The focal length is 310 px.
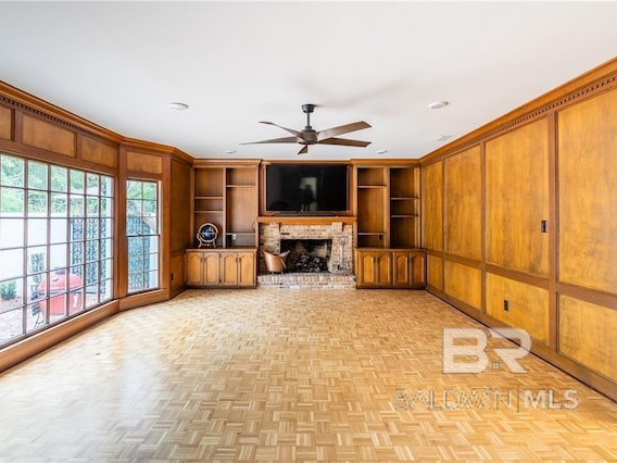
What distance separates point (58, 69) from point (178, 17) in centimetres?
140

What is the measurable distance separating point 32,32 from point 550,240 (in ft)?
15.2

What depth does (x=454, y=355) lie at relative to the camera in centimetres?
330

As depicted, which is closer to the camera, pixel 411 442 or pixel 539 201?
pixel 411 442

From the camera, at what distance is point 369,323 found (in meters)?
4.31

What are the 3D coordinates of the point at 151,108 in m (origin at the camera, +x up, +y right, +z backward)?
(1.38, -1.76, -3.42)

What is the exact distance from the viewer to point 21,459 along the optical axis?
181 centimetres

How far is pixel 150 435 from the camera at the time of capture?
203cm

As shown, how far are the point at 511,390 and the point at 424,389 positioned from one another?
2.41 ft

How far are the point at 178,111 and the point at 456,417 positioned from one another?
3.95 meters

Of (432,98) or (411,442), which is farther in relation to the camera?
(432,98)

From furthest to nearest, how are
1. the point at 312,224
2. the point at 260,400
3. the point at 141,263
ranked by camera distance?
1. the point at 312,224
2. the point at 141,263
3. the point at 260,400

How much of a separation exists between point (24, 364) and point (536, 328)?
5.25 m

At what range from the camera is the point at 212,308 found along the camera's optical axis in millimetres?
5002

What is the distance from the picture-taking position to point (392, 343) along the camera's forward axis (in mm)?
3582

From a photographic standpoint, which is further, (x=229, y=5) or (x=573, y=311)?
(x=573, y=311)

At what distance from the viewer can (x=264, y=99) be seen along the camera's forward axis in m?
3.14

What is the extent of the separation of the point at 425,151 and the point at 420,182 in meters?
0.96

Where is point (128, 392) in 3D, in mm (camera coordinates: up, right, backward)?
(-1331, -1485, -2515)

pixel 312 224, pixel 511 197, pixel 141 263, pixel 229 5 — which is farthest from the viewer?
pixel 312 224

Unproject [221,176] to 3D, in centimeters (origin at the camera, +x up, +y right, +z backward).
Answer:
(121, -195, -681)

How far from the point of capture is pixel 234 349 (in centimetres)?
340

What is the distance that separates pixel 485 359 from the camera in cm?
324
